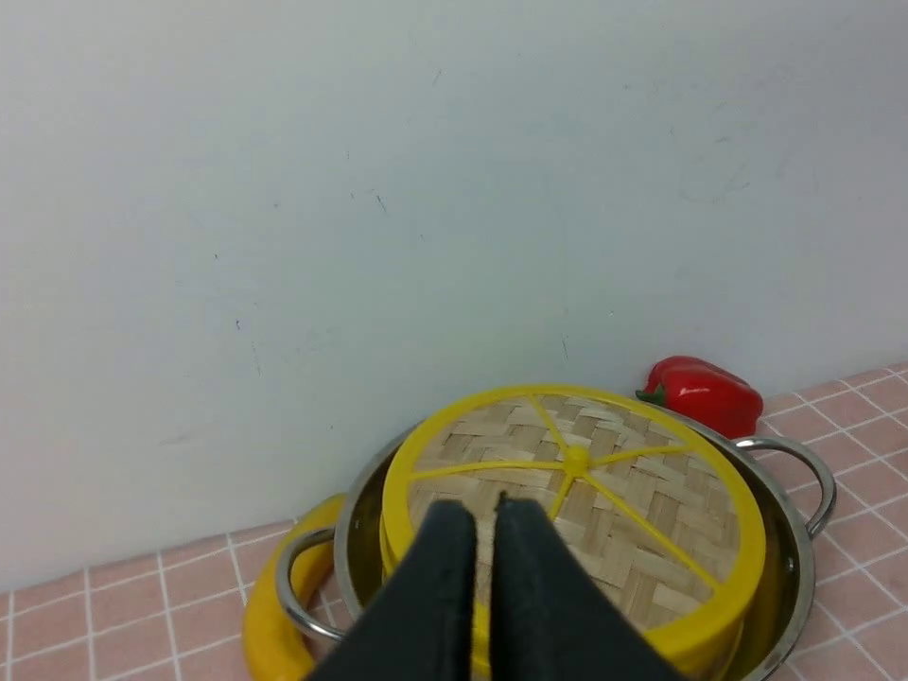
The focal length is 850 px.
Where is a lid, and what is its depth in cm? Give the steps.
Location: (640, 493)
Endpoints: (384, 492), (762, 531)
Size in pixels = √((762 − 384)² + (531 − 492)²) = 380 px
Real size ≈ 20.9 cm
Depth = focal length × real size ÷ size in pixels = 850 × 20.9 ÷ 380 = 46.8 cm
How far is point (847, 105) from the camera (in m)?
0.608
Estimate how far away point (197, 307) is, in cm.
49.9
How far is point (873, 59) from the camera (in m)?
0.594
